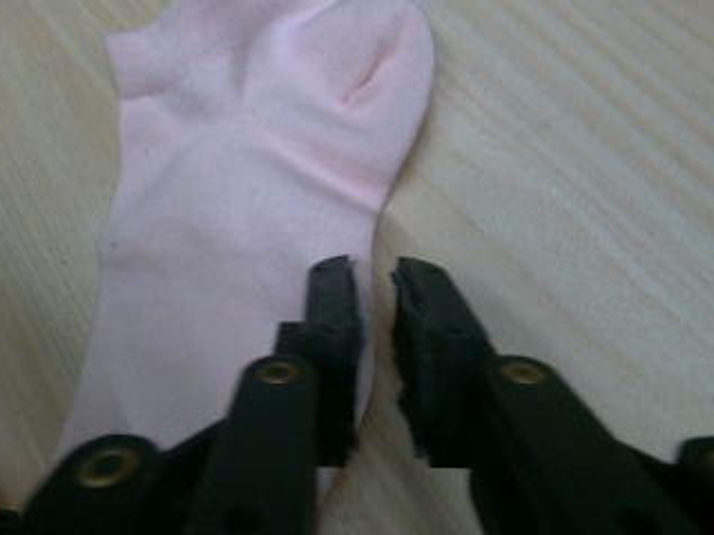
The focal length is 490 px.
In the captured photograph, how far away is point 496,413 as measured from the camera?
0.213 ft

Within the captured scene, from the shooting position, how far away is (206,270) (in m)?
0.111

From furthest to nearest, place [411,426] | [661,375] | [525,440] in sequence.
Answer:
[661,375], [411,426], [525,440]

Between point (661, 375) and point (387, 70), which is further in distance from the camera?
point (387, 70)

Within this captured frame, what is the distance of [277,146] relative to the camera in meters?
0.118

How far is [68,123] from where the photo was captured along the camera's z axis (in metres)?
0.147

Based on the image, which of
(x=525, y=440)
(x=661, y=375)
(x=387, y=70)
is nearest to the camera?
(x=525, y=440)

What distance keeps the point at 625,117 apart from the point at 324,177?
0.078 meters

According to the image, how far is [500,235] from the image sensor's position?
0.123 metres

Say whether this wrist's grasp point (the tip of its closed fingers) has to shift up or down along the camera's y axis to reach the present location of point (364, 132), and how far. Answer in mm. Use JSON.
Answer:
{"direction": "up", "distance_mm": 38}

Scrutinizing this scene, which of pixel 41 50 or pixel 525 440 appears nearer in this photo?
pixel 525 440

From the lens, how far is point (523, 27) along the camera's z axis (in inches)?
5.25

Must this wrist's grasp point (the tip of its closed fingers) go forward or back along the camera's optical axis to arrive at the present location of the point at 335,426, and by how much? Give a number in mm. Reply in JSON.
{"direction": "back", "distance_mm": 39}

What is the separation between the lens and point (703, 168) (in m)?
0.120

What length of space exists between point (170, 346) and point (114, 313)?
0.066 ft

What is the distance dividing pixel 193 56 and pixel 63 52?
0.050 metres

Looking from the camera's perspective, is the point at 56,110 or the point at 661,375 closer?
the point at 661,375

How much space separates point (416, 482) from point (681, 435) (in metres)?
0.059

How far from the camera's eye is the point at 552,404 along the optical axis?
64mm

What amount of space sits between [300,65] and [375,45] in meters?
0.024

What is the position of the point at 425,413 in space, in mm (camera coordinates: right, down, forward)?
(10, 22, 74)

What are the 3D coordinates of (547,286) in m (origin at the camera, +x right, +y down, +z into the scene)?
(0.046, 0.005, 0.119)

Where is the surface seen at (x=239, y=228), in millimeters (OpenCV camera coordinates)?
(-28, -9, 113)

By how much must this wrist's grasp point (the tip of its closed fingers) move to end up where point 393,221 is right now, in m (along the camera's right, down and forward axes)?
(0.006, -0.018, 0.008)

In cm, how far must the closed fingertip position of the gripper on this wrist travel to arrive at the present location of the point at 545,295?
4.3

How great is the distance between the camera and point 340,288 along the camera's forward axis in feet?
0.288

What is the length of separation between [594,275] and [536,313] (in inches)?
0.65
